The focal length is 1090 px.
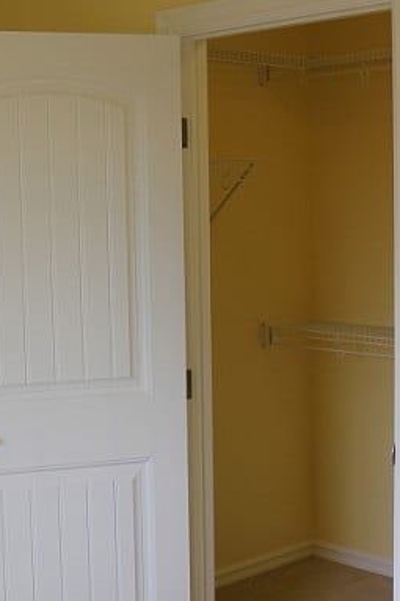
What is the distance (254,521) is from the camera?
4.56m

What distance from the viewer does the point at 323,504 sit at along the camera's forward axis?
476 centimetres

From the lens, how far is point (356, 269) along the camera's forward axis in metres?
4.54

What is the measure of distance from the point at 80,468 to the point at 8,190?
823 mm

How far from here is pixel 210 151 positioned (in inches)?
170

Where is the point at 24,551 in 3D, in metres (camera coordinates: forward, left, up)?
(3.11, 0.51, -0.72)

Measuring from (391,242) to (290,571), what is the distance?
56.7 inches

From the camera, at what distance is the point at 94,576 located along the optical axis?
3.17 metres

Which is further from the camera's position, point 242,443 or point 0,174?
point 242,443

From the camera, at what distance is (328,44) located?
4.57 metres

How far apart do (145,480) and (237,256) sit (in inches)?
57.4

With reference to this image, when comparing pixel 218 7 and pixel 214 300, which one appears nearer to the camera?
pixel 218 7

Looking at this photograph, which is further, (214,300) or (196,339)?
(214,300)

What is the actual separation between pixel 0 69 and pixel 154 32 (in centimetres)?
51

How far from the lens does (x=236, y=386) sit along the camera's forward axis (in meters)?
4.46

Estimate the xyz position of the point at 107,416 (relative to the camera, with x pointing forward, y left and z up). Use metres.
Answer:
(3.14, 0.27, -0.34)

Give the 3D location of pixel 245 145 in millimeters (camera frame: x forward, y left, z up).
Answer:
(4429, -184, 630)

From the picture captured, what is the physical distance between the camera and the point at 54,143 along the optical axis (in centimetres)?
307

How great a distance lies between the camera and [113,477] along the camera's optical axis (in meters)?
3.17

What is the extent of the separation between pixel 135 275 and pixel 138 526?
29.2 inches

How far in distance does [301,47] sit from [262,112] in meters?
0.35
